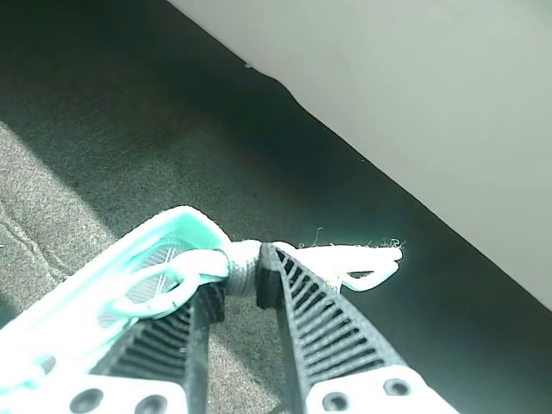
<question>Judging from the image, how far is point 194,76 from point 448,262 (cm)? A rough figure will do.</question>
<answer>~23 centimeters</answer>
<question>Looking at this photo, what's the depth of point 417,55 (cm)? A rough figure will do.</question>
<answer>~26 centimeters</answer>
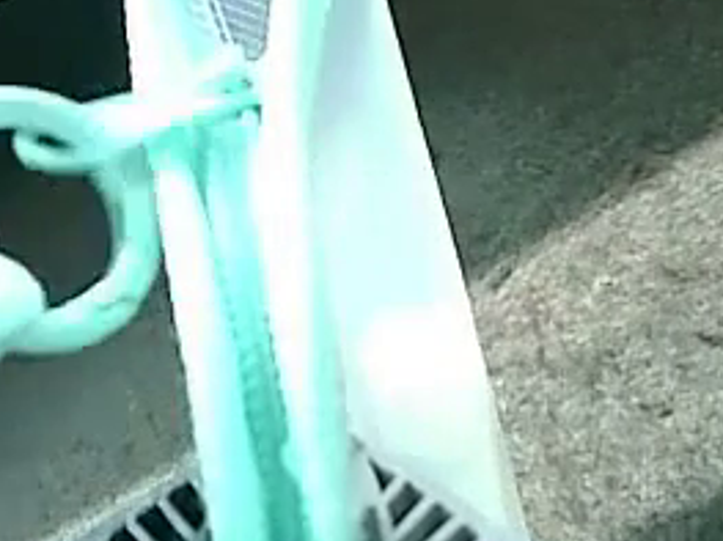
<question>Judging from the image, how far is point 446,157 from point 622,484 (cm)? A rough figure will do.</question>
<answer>~12 centimeters</answer>
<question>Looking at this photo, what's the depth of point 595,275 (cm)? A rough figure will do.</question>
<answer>~34 centimeters</answer>
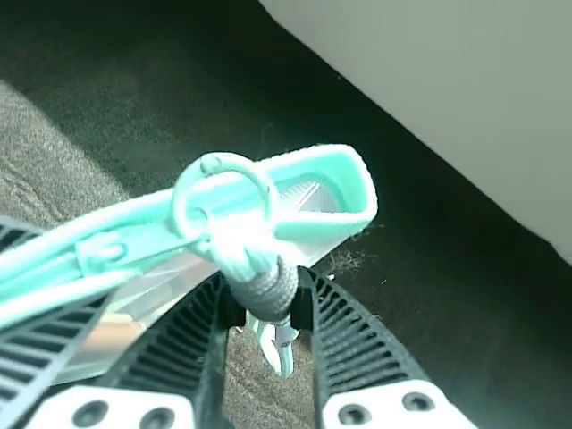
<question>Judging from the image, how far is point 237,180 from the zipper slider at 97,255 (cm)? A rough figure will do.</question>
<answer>~4 centimeters</answer>
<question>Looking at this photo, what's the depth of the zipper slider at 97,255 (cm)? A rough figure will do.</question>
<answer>~11 centimeters</answer>
